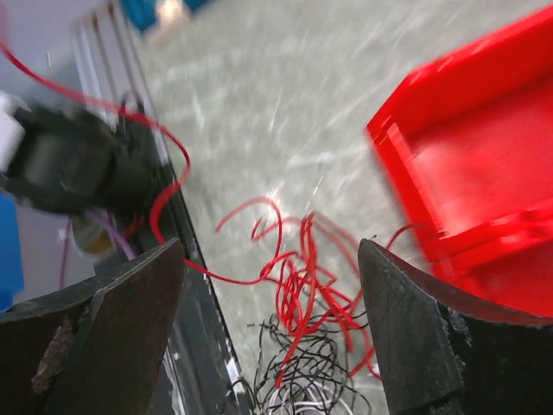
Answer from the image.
### how far forward must the claw go to be level with the red plastic compartment tray at column 461, row 134
148 millimeters

### In which direction and by how much should the end effector translate sideways to align with the red plastic compartment tray at column 461, row 134?
right by 154 millimeters

